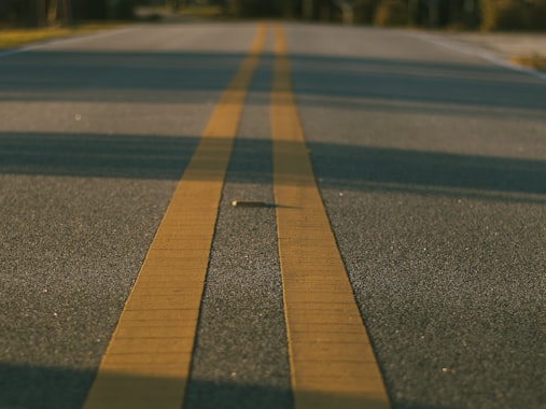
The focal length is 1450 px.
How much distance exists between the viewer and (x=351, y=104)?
1270 centimetres

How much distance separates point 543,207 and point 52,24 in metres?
39.7

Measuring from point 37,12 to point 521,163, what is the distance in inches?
1408

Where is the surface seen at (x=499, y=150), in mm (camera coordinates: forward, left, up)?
(9319, -1439, 345)

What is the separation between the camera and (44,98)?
1259cm

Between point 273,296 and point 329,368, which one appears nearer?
point 329,368

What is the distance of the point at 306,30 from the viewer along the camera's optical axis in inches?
1460

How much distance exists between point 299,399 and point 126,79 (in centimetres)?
1224

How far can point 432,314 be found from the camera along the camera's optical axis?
445 cm

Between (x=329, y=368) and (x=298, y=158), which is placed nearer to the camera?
(x=329, y=368)

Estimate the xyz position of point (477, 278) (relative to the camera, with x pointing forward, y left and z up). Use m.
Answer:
(5.05, -0.71, -0.26)

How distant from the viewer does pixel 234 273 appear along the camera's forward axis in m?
4.95

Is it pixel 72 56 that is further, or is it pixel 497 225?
pixel 72 56

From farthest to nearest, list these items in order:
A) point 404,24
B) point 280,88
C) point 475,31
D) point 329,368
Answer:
point 404,24 > point 475,31 > point 280,88 > point 329,368

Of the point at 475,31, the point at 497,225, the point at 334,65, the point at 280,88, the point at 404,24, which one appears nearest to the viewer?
the point at 497,225

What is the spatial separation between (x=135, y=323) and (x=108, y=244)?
1359mm

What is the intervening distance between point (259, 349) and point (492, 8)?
135ft

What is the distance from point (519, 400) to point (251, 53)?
18.9 m

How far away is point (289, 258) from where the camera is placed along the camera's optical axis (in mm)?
5257

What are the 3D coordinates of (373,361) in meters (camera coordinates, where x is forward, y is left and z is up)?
(3.85, -0.27, -0.42)

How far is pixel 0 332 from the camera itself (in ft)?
13.5

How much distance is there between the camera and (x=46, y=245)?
550 centimetres

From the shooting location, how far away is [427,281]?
16.3 ft
